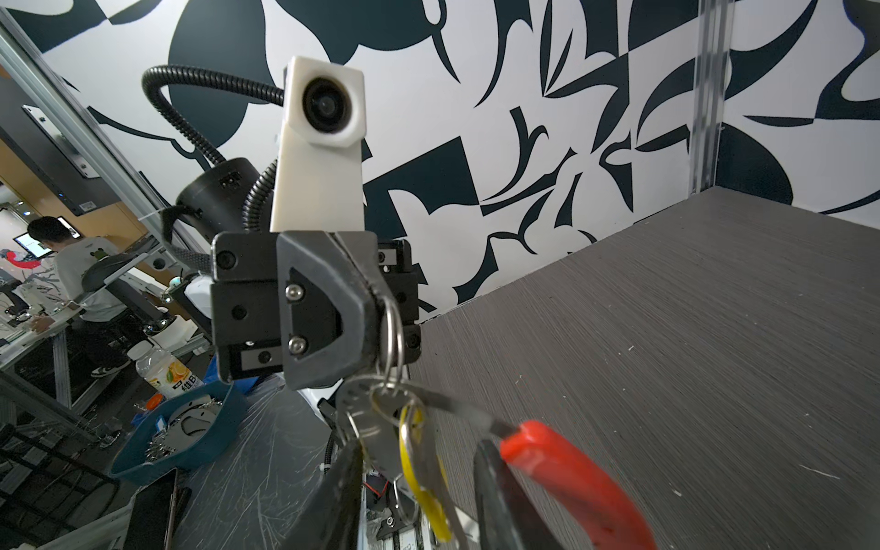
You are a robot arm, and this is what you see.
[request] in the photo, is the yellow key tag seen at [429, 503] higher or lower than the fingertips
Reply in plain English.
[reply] In the photo, the yellow key tag seen at [429, 503] appears lower than the fingertips.
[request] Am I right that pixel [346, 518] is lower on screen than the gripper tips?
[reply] Yes.
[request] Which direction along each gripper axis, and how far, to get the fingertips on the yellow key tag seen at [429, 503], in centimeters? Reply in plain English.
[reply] The three-part move needed to put the fingertips on the yellow key tag seen at [429, 503] is 0.4 centimeters to the right, 0.7 centimeters down and 0.9 centimeters back.
